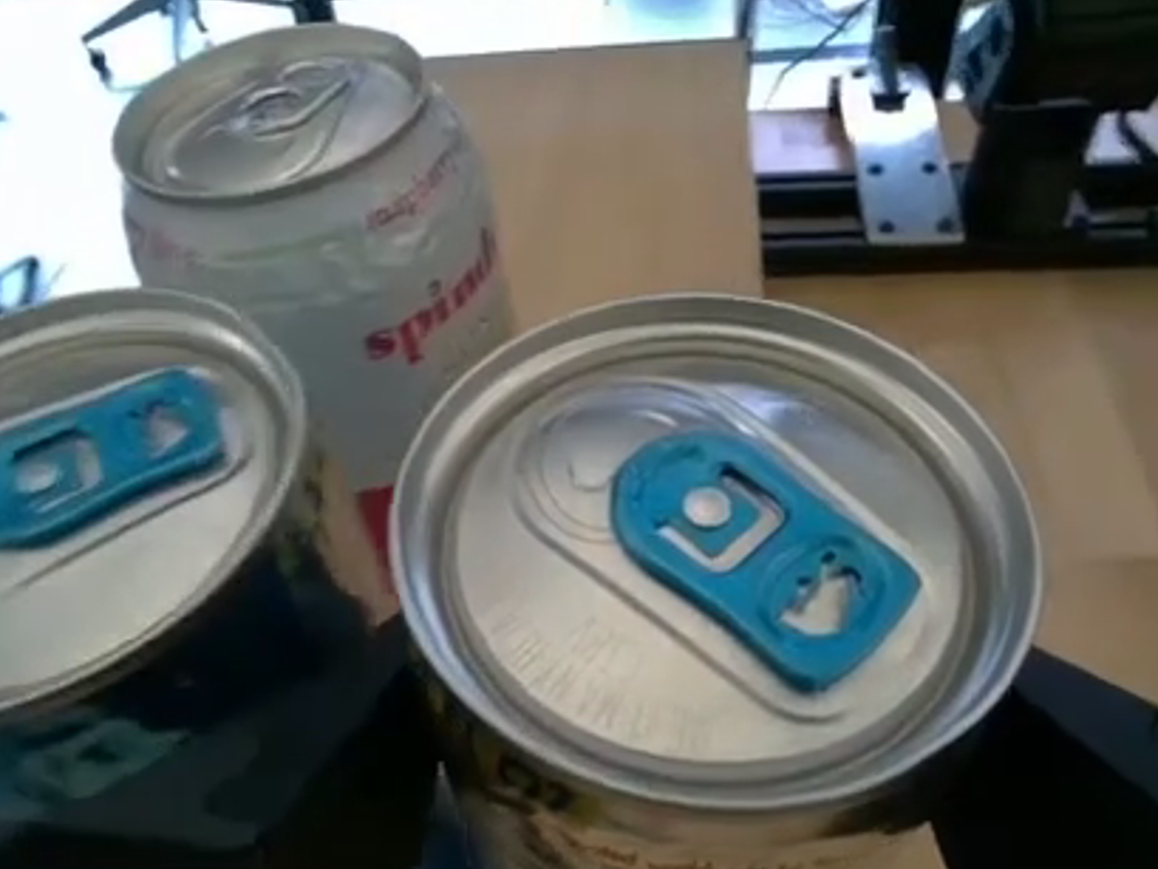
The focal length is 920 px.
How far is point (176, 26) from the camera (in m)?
2.456
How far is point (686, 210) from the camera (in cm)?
31.9
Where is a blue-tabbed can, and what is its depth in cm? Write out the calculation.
Pixel: (714, 626)
Edges: (414, 636), (1032, 636)
Size in pixels = 1032 - 414 = 618 px
Physical size ≈ 5.2 cm
Distance from the camera = focal length × physical size / size in pixels = 920 × 5.2 / 618 = 7.7 cm
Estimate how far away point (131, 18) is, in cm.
257.1
